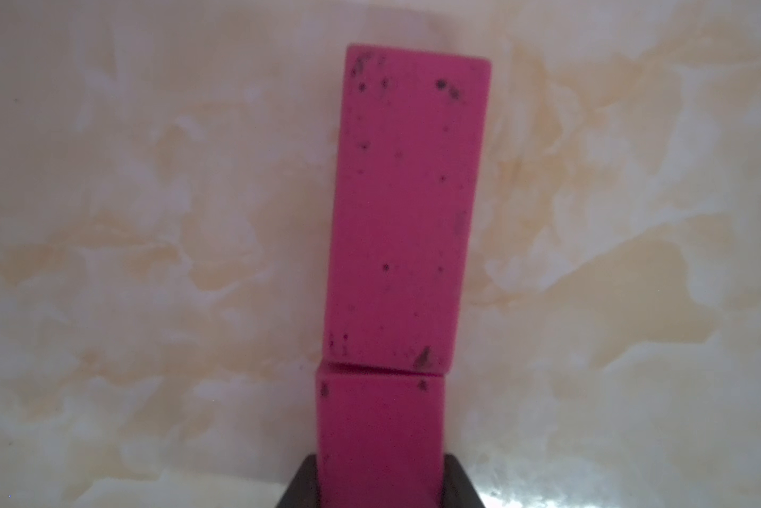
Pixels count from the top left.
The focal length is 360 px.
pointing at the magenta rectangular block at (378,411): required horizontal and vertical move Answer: 0.1 cm to the left, 2.9 cm up
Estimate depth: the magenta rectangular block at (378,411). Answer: 7.6 cm
